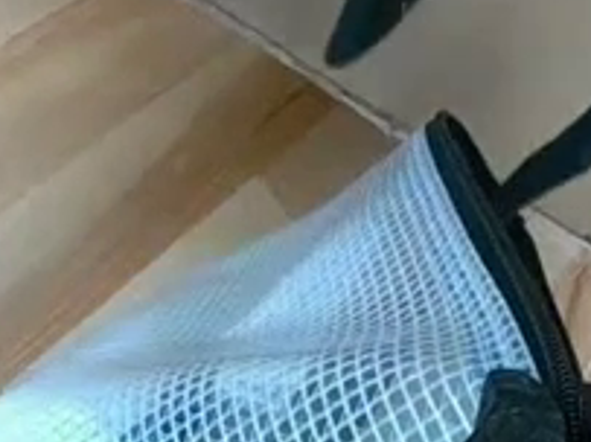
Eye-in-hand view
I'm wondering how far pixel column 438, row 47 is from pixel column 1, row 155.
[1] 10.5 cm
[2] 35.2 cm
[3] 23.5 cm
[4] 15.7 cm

4

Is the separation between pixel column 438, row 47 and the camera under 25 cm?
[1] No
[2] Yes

1

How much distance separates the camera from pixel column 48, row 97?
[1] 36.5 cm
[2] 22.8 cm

1

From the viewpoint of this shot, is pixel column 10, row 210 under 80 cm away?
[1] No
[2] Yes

2

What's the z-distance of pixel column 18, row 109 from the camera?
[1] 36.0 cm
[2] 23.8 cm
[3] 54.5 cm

1

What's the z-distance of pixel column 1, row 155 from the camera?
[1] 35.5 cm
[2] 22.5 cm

1

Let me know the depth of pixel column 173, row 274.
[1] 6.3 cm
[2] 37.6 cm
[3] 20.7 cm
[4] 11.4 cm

2

